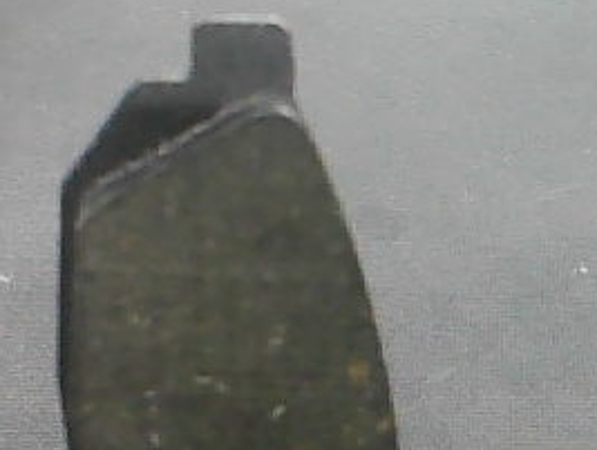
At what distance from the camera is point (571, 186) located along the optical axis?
0.608 meters

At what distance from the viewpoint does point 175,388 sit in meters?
0.112

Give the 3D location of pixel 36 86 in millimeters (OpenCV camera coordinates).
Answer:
(-149, -79, 622)

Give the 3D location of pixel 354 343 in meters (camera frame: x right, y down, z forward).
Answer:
(0.006, 0.012, 0.114)

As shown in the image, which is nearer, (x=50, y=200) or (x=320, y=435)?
(x=320, y=435)

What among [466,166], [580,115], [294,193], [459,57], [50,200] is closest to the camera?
[294,193]

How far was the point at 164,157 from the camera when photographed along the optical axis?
0.112 m

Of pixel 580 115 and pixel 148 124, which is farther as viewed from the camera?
pixel 580 115

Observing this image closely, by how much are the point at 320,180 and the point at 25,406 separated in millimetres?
328

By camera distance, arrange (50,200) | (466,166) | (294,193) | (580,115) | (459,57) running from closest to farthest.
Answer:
1. (294,193)
2. (50,200)
3. (466,166)
4. (580,115)
5. (459,57)

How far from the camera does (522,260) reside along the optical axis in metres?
0.543

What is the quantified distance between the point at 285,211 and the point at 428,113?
55.3cm

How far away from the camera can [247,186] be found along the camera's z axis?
112 millimetres

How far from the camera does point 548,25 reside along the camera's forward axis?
2.589ft

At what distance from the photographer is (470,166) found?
61.3 cm

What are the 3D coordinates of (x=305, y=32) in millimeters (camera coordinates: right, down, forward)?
(4, -126, 727)

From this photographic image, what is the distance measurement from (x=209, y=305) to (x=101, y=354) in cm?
1.2

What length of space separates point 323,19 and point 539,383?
1.177ft

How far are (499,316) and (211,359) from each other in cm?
40.5

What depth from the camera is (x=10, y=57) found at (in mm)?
647

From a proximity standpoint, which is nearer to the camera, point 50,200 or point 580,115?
point 50,200

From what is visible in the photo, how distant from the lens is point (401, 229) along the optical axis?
1.810 ft

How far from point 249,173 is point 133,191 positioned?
0.039 feet
